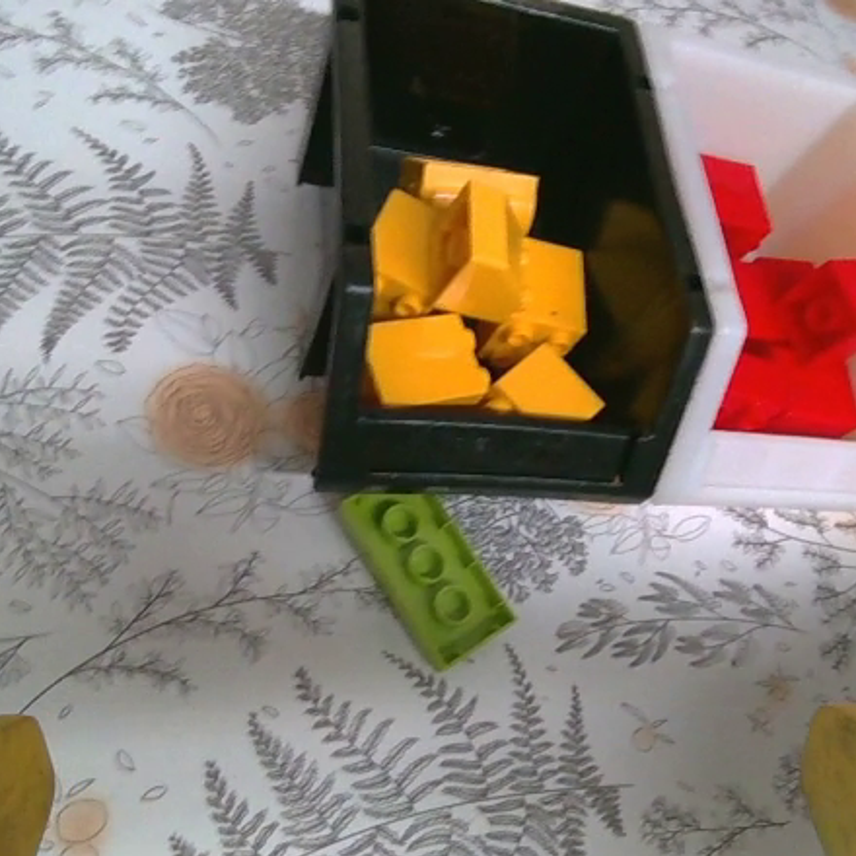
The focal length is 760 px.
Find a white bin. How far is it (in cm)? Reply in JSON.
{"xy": [775, 467], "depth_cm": 27.6}
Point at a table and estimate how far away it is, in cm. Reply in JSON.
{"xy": [16, 390], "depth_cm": 24.6}
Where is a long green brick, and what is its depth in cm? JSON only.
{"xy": [427, 576], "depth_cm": 25.3}
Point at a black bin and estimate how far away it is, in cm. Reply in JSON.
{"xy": [483, 463], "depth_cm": 24.5}
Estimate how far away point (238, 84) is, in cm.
32.4
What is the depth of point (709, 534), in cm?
30.5
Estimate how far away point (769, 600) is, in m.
0.301
